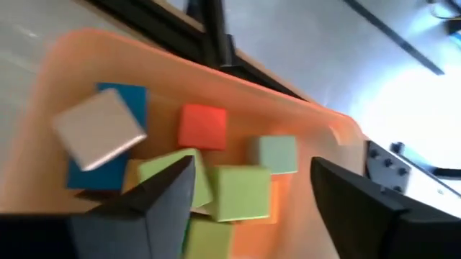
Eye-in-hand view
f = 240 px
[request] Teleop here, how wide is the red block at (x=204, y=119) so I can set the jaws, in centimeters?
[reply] About 3.1 centimeters.
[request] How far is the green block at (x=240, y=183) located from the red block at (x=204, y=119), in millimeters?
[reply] About 50 millimeters.
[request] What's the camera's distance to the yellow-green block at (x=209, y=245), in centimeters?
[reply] About 13.8 centimeters.
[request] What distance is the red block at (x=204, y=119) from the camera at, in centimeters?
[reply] About 16.2 centimeters.
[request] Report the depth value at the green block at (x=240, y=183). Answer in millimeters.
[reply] About 144 millimeters.
